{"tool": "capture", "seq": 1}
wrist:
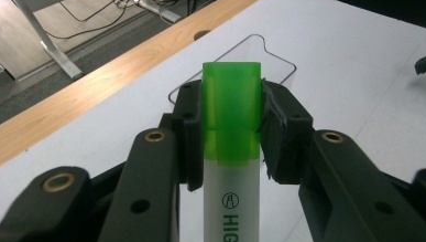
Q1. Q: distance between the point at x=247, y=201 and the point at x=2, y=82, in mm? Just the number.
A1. 1732

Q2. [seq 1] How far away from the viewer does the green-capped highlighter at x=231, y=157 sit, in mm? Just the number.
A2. 89

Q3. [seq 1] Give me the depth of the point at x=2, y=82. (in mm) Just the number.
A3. 1331

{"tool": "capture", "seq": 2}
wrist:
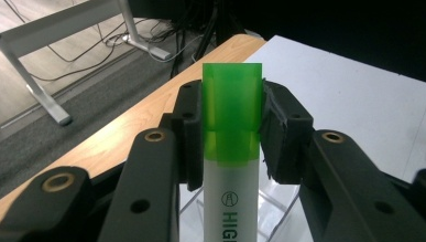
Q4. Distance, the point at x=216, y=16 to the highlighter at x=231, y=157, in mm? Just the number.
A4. 1419

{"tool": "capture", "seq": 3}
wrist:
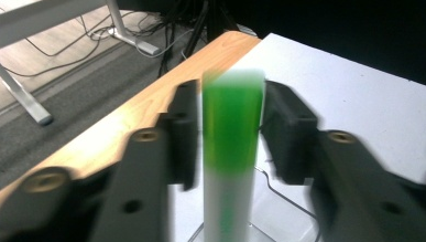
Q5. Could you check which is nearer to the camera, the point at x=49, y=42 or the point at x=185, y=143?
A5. point at x=185, y=143

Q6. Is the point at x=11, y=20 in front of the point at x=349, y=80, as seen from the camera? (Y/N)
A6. N

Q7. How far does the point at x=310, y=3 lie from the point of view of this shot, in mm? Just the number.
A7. 878

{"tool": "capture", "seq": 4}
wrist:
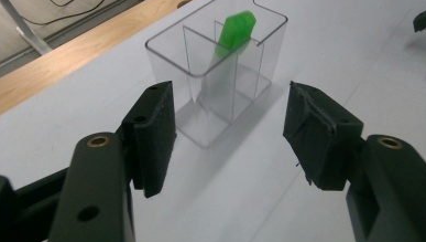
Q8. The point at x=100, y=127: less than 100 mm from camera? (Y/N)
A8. N

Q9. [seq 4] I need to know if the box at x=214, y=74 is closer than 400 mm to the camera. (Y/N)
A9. Y

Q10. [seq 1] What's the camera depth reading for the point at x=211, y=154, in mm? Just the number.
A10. 90

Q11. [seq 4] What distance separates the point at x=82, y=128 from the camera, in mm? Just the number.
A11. 268

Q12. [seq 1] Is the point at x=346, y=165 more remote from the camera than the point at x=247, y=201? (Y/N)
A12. N

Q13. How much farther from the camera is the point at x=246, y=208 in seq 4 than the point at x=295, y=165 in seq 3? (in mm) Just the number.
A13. 129

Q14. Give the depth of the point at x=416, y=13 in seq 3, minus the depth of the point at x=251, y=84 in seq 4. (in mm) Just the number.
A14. 432

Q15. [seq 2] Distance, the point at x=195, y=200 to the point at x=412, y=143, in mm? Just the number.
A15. 302

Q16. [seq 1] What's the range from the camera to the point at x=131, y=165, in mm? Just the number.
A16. 65

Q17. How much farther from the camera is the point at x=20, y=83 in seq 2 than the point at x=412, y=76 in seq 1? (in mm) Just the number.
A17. 1198

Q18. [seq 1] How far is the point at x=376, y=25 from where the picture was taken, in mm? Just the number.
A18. 439

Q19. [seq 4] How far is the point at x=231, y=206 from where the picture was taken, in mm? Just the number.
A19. 212

